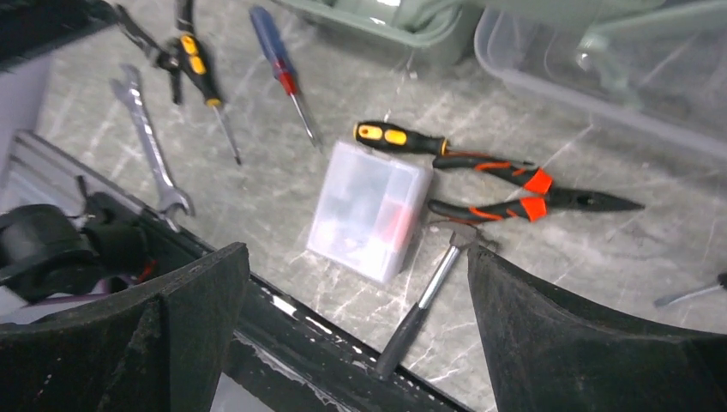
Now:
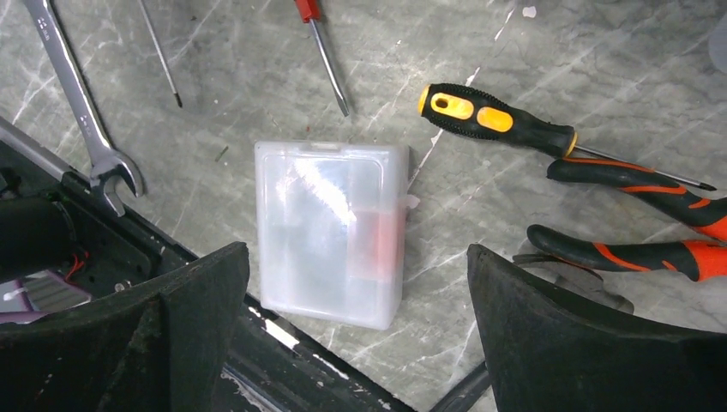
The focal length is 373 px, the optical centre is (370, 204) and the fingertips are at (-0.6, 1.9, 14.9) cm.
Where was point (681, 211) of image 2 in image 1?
[510, 178]
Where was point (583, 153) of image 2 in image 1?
[456, 152]
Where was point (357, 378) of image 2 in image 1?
[337, 331]
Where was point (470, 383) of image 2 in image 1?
[409, 318]
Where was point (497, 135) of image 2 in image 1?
[399, 146]
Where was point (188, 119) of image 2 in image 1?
[221, 163]
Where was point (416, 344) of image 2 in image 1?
[373, 298]
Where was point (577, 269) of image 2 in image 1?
[461, 224]
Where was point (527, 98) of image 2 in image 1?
[419, 123]
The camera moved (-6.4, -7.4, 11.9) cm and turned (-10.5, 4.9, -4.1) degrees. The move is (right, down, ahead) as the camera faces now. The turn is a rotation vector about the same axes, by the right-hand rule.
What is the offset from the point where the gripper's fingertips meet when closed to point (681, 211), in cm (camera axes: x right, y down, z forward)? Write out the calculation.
In image 1: (510, 178)
Lens distortion: small
With the camera's turn undone = (510, 178) rotated by (10.5, -4.9, 4.1) degrees = (482, 119)
Disparity in x = 482 - 681 = -199 px
Pixels from centre = 482 - 370 = 112 px
Depth = (focal length * move right - pixels from centre * move ahead) / disparity = (373 * (-6.4) - 112 * 11.9) / (-199) = (-2387.2 - 1332.8) / (-199) = -3720 / (-199) = 18.7 cm
Right of the camera: about 15.8 cm
Down from the camera: about 0.4 cm
From the fingertips = (right, down, depth) - fingertips = (15.8, 0.4, 18.7) - (-0.6, 1.9, 14.9) = (16.4, -1.5, 3.8) cm
Would the fingertips close on that exact spot? no
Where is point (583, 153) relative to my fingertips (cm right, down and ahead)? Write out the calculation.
In image 1: (456, 152)
Lens distortion: small
With the camera's turn undone = (456, 152) rotated by (10.5, -4.9, 4.1) degrees = (432, 87)
Disparity in x = 432 - 583 = -151 px
Pixels from centre = 432 - 370 = 62 px
Depth = (focal length * move right - pixels from centre * move ahead) / disparity = (373 * (-6.4) - 62 * 11.9) / (-151) = (-2387.2 - 737.8) / (-151) = -3125 / (-151) = 20.7 cm
Right of the camera = (x - centre x) * depth / focal length = (583 - 370) * 20.7 / 373 = 11.8 cm
Down from the camera = (y - centre y) * depth / focal length = (153 - 204) * 20.7 / 373 = -2.8 cm
From the fingertips = (right, down, depth) - fingertips = (11.8, -2.8, 20.7) - (-0.6, 1.9, 14.9) = (12.4, -4.7, 5.8) cm
Would the fingertips close on that exact spot? no
